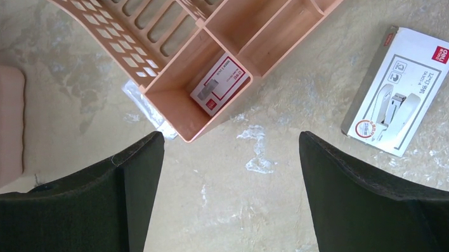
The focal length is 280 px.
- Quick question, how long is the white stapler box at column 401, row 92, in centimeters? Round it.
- 11 cm
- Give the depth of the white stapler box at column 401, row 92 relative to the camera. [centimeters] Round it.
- 25 cm
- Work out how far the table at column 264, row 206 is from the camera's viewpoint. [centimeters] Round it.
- 33 cm
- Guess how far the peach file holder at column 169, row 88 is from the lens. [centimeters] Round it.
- 28 cm
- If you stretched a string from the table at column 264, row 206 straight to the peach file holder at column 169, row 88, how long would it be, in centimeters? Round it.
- 18 cm
